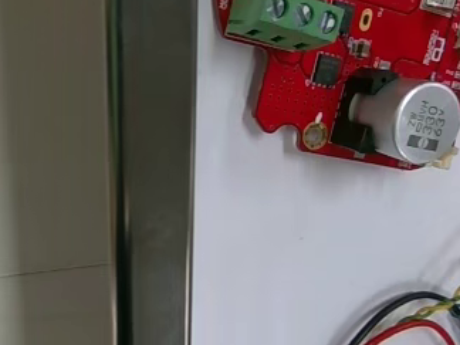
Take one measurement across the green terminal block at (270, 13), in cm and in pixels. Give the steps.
Actual size ≈ 2.7 cm
Edges: (233, 3), (338, 33)
Apparent size = √((338 − 233)² + (33 − 3)²) = 109 px
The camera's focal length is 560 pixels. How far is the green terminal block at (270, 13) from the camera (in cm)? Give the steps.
Depth = focal length × actual size ÷ apparent size = 560 × 2.7 ÷ 109 = 13.9 cm
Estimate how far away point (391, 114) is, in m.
0.145
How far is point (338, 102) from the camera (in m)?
0.159
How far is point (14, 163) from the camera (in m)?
0.135
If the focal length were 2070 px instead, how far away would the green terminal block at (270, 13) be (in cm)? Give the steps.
Depth = focal length × actual size ÷ apparent size = 2070 × 2.7 ÷ 109 = 51.3 cm
